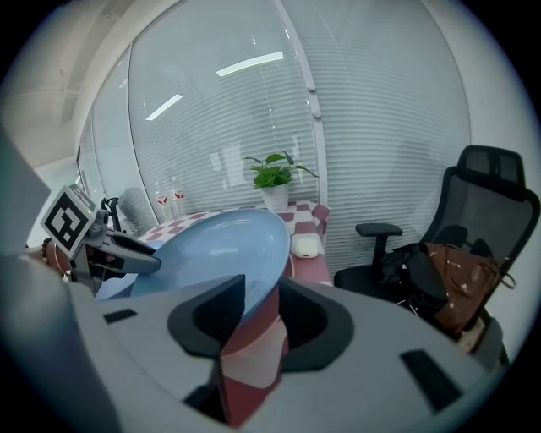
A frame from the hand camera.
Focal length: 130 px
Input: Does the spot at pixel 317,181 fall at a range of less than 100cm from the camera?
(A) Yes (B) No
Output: A
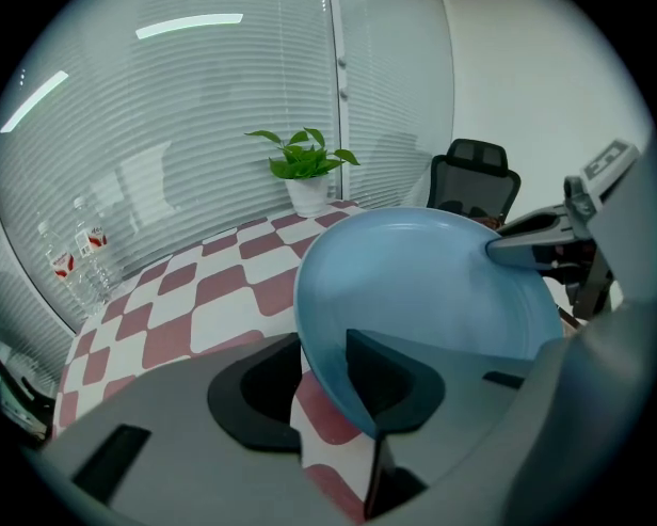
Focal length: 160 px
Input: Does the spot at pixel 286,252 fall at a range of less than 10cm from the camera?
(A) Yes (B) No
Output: B
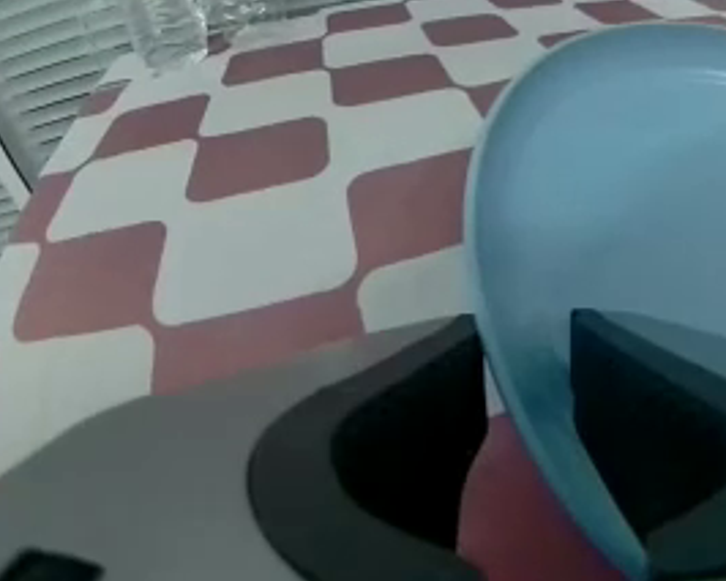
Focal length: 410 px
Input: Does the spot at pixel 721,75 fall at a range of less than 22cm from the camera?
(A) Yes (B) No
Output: A
